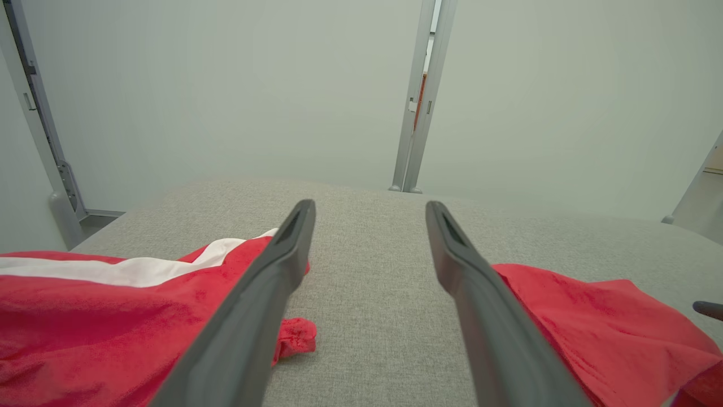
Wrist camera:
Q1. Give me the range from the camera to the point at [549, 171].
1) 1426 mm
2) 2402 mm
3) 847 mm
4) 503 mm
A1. 3) 847 mm

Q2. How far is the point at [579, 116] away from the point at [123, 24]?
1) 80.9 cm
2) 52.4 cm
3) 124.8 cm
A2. 3) 124.8 cm

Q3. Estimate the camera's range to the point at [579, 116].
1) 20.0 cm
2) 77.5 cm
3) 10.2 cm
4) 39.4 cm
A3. 2) 77.5 cm

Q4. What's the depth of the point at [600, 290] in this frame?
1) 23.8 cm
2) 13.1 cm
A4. 1) 23.8 cm

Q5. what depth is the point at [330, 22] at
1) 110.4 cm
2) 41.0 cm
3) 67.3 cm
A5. 3) 67.3 cm

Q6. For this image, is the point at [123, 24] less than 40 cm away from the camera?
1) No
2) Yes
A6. 1) No

